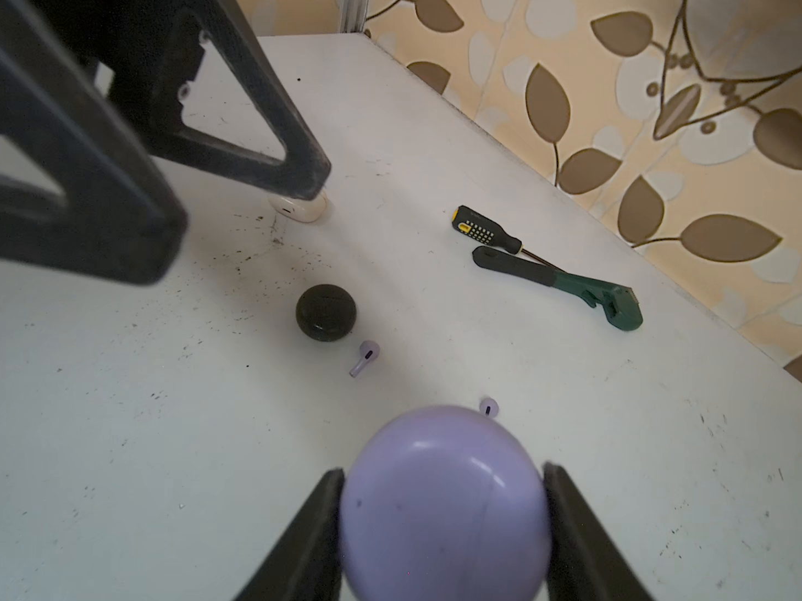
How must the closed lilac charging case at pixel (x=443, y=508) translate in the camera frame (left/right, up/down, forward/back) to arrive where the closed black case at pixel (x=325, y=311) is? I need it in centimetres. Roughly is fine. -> 10 cm left, 2 cm up, 23 cm forward
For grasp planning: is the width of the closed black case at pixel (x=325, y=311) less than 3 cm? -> no
